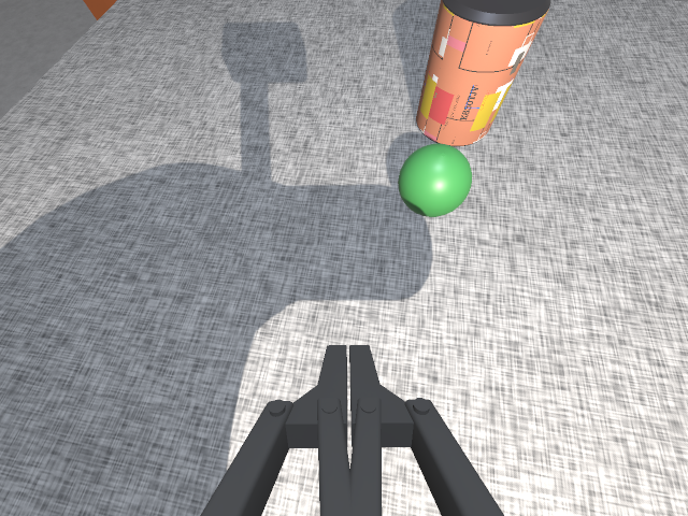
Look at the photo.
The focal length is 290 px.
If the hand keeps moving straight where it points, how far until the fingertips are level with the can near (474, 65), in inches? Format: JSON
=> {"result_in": 6.4}
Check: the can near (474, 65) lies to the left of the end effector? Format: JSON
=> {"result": false}
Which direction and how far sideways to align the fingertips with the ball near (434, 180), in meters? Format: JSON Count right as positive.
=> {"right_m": 0.063}
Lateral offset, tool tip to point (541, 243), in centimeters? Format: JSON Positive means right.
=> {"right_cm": 16.0}
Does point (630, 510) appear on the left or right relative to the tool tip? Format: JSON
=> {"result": "right"}
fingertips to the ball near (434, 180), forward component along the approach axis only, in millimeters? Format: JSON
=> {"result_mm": 122}
